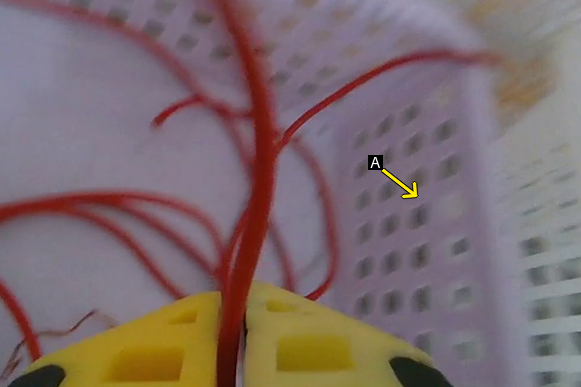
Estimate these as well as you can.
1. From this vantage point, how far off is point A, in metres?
Looks like 0.175 m.
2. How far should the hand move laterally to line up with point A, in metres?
Close to 0.067 m right.
